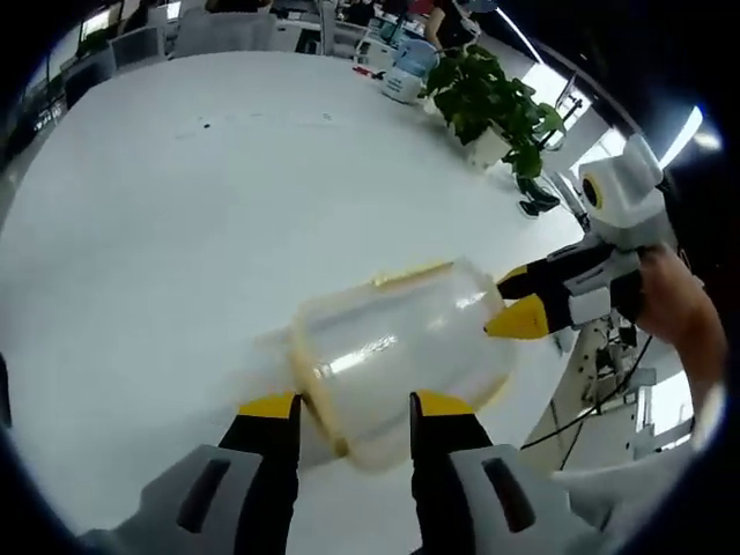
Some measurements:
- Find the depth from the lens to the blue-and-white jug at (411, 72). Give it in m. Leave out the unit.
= 0.480
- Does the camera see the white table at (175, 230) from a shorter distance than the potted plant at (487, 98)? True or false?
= true
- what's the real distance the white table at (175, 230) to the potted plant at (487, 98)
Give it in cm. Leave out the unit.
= 58.9
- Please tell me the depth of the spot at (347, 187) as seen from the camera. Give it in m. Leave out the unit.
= 0.291
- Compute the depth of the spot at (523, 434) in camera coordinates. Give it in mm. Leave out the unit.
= 233
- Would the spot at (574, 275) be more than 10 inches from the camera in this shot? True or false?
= false
